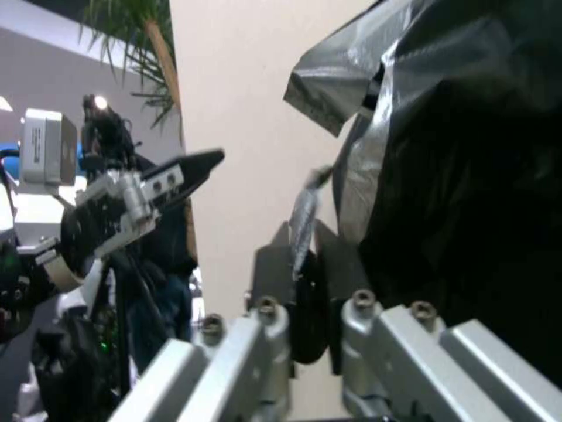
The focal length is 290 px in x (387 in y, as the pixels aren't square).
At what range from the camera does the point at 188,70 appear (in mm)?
727

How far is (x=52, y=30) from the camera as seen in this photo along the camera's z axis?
2951 millimetres

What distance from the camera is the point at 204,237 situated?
1.963 feet

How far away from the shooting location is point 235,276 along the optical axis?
20.83 inches

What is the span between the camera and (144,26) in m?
1.275

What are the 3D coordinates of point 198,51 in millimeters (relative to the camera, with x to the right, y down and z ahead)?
(-200, -298, 690)

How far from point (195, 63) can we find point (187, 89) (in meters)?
0.056

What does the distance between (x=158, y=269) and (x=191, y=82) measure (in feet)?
2.075

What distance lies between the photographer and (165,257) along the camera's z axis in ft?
3.852

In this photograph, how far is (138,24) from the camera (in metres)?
1.299

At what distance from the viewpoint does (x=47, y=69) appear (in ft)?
9.789

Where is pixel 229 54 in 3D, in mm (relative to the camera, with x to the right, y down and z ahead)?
(-107, -253, 599)

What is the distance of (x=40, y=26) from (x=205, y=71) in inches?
135.84

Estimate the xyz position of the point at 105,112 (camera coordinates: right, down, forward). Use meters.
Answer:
(-0.651, -0.281, 1.042)

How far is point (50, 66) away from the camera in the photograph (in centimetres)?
299.3
